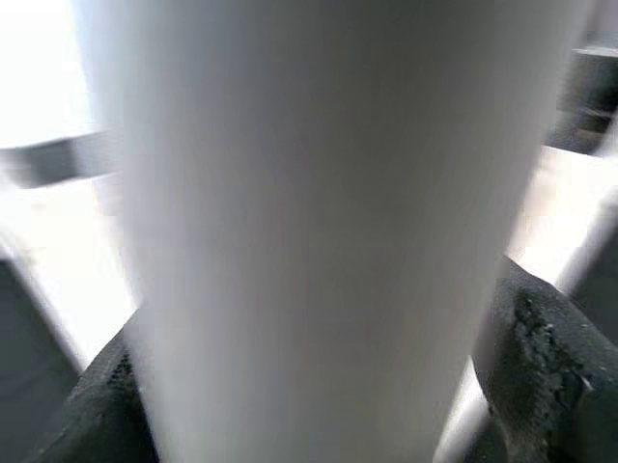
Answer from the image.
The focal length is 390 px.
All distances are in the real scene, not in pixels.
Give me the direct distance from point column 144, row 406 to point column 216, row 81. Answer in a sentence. In the real scene, point column 144, row 406 and point column 216, row 81 are separated by 5.4 cm, point to point.
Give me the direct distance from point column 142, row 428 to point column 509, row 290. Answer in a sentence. In the real scene, point column 142, row 428 and point column 509, row 290 are separated by 6.8 cm, point to point.
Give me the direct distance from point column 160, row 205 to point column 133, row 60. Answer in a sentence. In the real scene, point column 160, row 205 and point column 133, row 60 are separated by 1.7 cm, point to point.
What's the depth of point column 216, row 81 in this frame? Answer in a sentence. Point column 216, row 81 lies at roughly 4.2 cm from the camera.
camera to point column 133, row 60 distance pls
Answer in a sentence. Measured from the camera, point column 133, row 60 is 4.3 cm away.
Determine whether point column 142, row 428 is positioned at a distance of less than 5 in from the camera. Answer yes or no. yes
